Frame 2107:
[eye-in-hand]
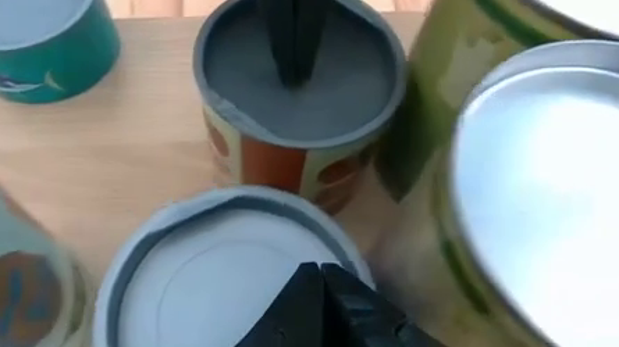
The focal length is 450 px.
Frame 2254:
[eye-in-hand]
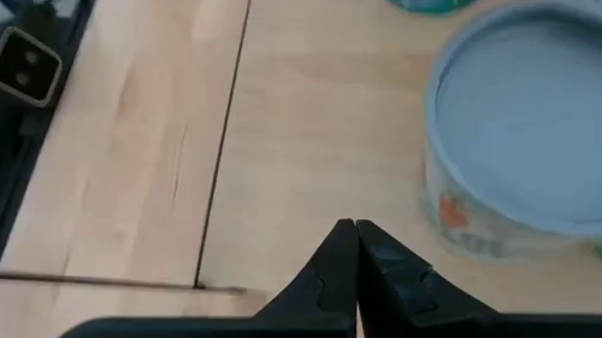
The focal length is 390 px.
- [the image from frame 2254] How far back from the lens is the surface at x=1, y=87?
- roughly 26.8 centimeters
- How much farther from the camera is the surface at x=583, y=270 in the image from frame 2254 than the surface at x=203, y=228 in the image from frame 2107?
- 3.3 centimeters
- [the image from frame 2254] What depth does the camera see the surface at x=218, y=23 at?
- roughly 29.0 centimeters
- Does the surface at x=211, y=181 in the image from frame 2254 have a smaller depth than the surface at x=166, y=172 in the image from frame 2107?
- no
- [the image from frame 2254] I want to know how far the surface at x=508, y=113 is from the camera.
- roughly 9.8 centimeters
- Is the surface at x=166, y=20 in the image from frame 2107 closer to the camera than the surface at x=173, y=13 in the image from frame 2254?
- yes
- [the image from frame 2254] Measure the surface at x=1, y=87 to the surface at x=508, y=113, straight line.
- roughly 30.8 centimeters
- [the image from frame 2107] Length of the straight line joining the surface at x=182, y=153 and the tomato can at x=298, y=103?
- roughly 7.1 centimeters
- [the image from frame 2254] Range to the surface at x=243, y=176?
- roughly 20.5 centimeters
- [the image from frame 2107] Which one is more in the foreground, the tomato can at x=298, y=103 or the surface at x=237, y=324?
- the surface at x=237, y=324
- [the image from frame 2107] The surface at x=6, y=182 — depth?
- roughly 17.3 centimeters
